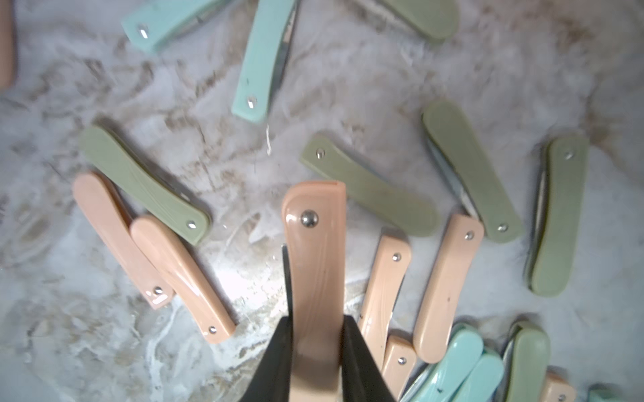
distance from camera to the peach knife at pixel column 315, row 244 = 8.0 centimetres
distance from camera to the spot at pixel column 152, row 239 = 15.3 centimetres
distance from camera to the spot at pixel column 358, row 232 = 15.9 centimetres
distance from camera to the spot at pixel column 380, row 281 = 15.3 centimetres
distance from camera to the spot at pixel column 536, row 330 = 15.4 centimetres
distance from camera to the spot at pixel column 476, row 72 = 14.4 centimetres
